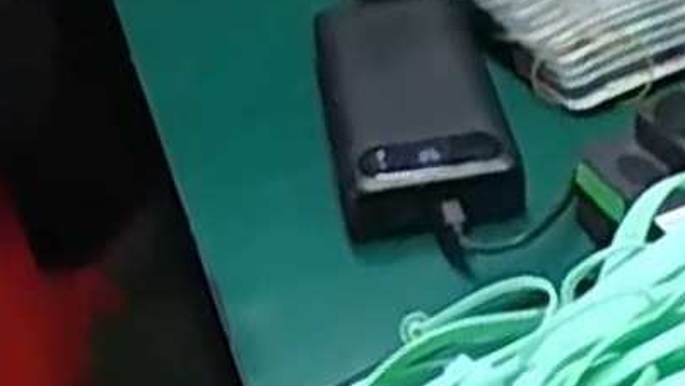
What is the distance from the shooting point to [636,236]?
0.419 meters

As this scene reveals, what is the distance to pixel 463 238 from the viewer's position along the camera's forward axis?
0.493m

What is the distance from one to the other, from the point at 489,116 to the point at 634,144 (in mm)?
68

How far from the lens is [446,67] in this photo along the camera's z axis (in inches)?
21.59

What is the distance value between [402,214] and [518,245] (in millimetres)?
47

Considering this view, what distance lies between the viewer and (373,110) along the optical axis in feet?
1.757

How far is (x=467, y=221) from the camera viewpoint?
49.7 cm

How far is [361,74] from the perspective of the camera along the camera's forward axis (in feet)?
1.816

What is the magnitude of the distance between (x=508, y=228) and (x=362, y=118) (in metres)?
0.080

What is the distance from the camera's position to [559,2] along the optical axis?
0.570 m

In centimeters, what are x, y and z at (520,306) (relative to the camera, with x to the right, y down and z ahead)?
(6.0, 3.9, 44.1)

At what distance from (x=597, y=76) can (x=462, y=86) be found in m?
0.066

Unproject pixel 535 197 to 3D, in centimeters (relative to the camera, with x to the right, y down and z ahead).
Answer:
(7.4, 0.2, 50.1)

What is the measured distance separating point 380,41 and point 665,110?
0.474 feet

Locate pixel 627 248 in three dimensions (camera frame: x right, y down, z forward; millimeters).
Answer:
(91, 18, 415)

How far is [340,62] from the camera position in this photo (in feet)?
1.851

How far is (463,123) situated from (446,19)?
0.084 meters

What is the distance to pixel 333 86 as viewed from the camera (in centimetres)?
56.0
